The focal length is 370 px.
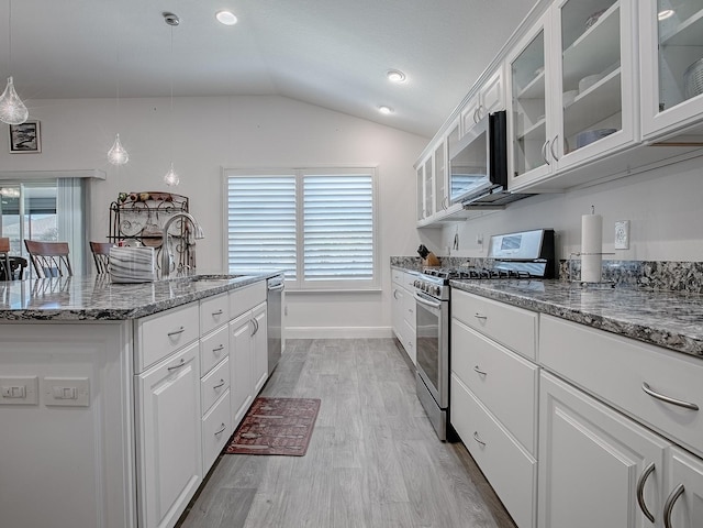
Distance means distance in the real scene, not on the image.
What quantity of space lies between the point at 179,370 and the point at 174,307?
235 millimetres

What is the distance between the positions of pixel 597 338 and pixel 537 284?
922mm

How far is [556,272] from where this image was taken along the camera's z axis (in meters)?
2.11

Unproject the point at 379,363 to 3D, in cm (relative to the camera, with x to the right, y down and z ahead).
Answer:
(27, 94, 354)

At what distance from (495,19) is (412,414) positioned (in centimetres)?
244

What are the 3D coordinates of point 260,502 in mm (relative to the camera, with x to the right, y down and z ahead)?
(-373, 979, 1538)

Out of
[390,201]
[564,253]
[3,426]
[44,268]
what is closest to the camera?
[3,426]

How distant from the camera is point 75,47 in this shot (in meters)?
3.59

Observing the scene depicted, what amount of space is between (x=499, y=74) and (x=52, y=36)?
3911 millimetres

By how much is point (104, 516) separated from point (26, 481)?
0.79ft

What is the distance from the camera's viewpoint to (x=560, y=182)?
5.91ft

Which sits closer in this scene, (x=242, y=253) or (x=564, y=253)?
(x=564, y=253)

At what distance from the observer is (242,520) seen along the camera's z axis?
143 centimetres

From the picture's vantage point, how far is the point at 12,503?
106 centimetres

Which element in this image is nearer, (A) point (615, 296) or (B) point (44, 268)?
(A) point (615, 296)

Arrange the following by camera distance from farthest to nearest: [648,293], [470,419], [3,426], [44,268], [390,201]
[390,201]
[44,268]
[470,419]
[648,293]
[3,426]

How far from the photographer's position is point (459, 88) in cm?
307

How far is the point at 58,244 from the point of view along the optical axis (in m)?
2.89

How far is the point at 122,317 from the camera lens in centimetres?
100

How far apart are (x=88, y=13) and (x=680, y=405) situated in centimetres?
436

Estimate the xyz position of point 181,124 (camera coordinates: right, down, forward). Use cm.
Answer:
(-214, -175, 471)

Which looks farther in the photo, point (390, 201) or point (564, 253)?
point (390, 201)

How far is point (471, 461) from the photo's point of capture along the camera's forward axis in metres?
1.83
